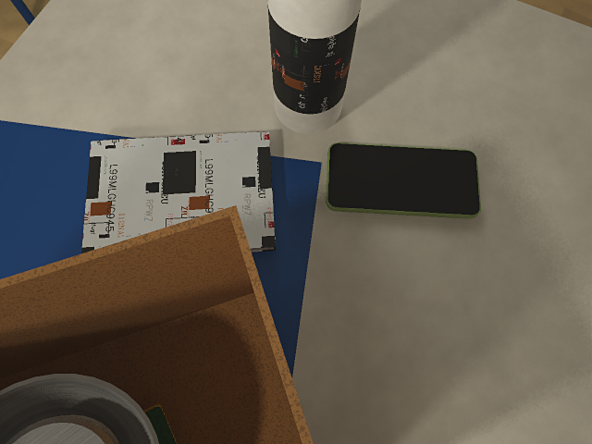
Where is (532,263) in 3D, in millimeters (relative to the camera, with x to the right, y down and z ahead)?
(236, 41, 465)

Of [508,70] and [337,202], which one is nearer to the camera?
[337,202]

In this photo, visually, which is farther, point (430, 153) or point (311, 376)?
point (430, 153)

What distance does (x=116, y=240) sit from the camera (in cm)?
45.4

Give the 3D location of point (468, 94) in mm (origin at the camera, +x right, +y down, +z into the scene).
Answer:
(195, -144, 528)

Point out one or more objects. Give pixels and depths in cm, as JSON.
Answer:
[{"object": "book", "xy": [178, 185], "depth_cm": 47.3}]

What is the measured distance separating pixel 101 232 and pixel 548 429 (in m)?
0.453

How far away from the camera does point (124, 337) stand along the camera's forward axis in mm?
435

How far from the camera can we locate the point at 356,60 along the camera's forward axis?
0.542 meters

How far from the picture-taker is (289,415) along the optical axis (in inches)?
16.32

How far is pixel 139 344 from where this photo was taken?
1.422 ft

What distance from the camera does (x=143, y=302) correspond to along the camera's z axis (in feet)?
1.144

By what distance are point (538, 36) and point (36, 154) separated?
1.932ft

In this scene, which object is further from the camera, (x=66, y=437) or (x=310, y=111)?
(x=310, y=111)

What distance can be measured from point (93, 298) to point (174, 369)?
15.6 centimetres

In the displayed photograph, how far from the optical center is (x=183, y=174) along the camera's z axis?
477 millimetres

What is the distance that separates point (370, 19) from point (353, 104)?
12.1 centimetres

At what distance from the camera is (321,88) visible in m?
0.433
